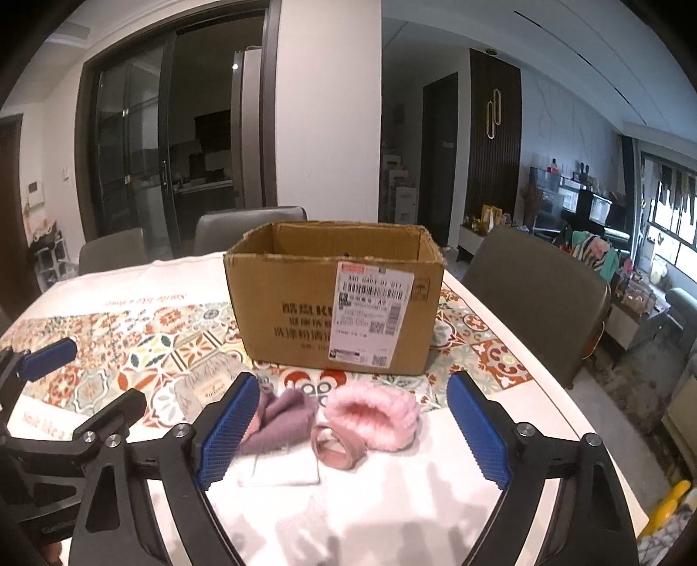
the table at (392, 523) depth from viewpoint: 166 mm
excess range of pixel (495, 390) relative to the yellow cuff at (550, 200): yellow cuff not found
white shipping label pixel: (370, 313)
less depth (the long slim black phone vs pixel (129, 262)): no long slim black phone in this image
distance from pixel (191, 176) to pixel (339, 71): 3034 mm
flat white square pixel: (283, 470)
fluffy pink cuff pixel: (375, 414)
